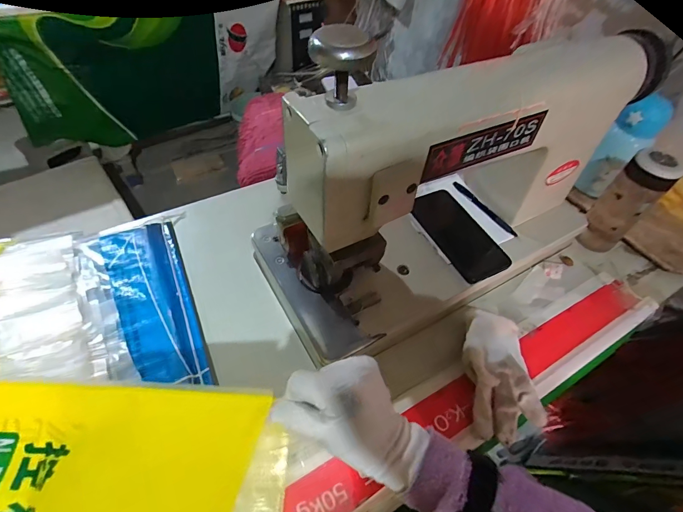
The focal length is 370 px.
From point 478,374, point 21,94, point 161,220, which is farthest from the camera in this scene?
point 21,94

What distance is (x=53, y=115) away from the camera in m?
1.452

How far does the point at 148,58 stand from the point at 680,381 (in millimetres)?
1970

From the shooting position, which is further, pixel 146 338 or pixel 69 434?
pixel 146 338

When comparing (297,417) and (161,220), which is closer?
(297,417)

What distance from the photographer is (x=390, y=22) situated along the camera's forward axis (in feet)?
5.090

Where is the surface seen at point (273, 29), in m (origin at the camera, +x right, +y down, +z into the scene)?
(-0.289, -0.966, 1.601)

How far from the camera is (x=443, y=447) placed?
0.323 meters

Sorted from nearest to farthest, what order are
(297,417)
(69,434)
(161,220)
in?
1. (297,417)
2. (69,434)
3. (161,220)

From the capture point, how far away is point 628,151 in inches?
24.52

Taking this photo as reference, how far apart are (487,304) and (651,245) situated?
324 mm

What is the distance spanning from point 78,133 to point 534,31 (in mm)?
1709

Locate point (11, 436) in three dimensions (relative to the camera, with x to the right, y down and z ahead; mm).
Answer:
(-315, 172, 359)

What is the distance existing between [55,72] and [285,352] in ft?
4.792

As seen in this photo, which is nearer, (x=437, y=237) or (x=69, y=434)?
(x=69, y=434)

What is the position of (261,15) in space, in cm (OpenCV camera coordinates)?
(-32.5, -98.4, 153.7)

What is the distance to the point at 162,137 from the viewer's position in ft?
5.734

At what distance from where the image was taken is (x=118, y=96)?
59.30 inches

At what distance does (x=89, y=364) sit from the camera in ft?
1.421

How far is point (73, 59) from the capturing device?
51.59 inches

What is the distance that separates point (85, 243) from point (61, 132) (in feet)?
4.389

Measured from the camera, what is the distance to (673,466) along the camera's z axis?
78.5 centimetres

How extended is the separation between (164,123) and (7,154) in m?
0.999
